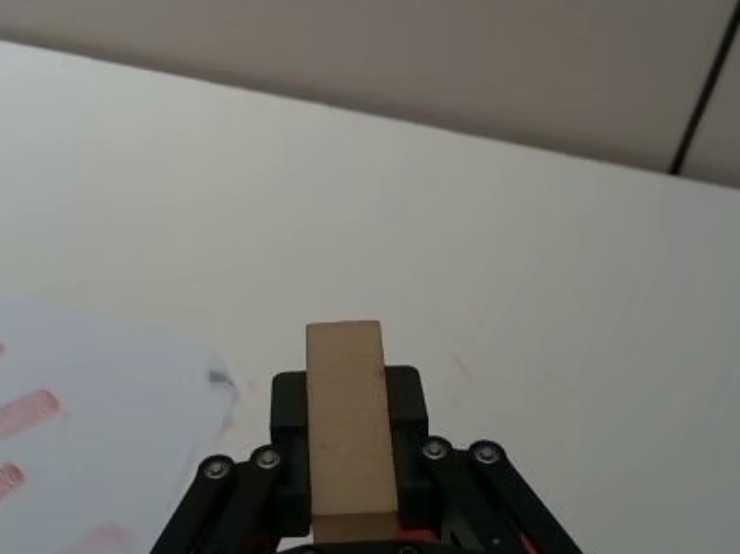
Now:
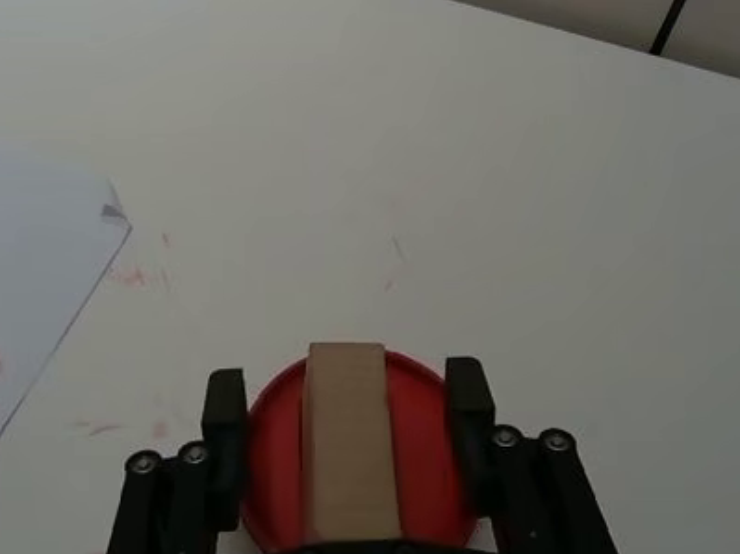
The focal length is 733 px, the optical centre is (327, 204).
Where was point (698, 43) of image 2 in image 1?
[716, 158]
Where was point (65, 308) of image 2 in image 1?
[184, 474]
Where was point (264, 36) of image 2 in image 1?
[326, 187]
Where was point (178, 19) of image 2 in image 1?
[244, 178]
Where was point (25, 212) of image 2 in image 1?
[130, 380]
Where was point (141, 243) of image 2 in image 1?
[245, 402]
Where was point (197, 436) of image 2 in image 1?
out of view
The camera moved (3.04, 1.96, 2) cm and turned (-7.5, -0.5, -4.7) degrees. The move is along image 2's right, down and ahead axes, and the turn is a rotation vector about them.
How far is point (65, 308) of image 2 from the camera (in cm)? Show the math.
Match in image 1: (184, 474)
Lens distortion: small
Without the rotation = (184, 474) rotated by (7.5, 0.5, 4.7) degrees = (179, 358)
Disparity in x = 179 - 65 = 114 px
Pixels from centre = 179 - 327 = -148 px
Depth = (focal length * move right - pixels from centre * move ahead) / disparity = (733 * 3.04 - (-148) * 2) / 114 = (2228.32 - (-296)) / 114 = 2524.32 / 114 = 22.1 cm
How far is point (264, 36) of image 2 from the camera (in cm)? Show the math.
Match in image 1: (326, 187)
Lens distortion: small
Without the rotation = (326, 187) rotated by (7.5, 0.5, 4.7) degrees = (338, 90)
Disparity in x = 338 - 264 = 74 px
Pixels from centre = 338 - 327 = 11 px
Depth = (focal length * move right - pixels from centre * move ahead) / disparity = (733 * 3.04 - 11 * 2) / 74 = (2228.32 - 22) / 74 = 2206.32 / 74 = 29.8 cm
